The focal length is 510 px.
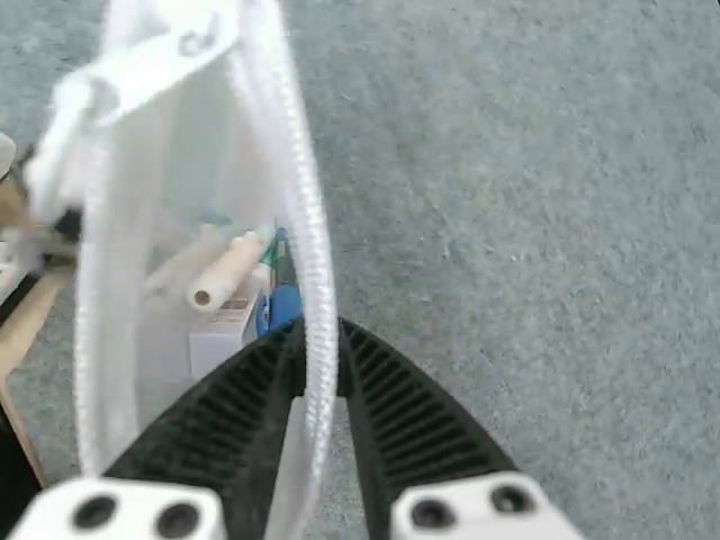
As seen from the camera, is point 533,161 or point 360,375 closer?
point 360,375

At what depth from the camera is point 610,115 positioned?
36.7 centimetres

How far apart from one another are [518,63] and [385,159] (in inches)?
4.77

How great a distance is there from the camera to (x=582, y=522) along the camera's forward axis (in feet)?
1.085

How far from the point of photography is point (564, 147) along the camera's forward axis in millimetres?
356

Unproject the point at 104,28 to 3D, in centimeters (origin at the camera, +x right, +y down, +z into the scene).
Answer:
(-14.3, -13.5, 29.4)

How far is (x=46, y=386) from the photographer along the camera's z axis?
26.8 centimetres

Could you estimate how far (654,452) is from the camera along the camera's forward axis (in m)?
0.348

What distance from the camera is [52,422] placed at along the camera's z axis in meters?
0.267

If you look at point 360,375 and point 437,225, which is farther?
point 437,225

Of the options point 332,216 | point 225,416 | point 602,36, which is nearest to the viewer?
point 225,416

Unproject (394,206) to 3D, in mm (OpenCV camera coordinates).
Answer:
(26, -37, 323)

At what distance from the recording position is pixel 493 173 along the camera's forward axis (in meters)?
0.341

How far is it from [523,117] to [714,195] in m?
0.163

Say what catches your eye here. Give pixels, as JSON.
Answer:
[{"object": "white box", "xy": [221, 335]}, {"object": "beige pen", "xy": [230, 270]}]

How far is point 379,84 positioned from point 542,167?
0.409 feet

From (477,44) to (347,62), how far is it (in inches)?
3.68

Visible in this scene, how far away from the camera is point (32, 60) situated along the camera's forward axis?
0.932 feet
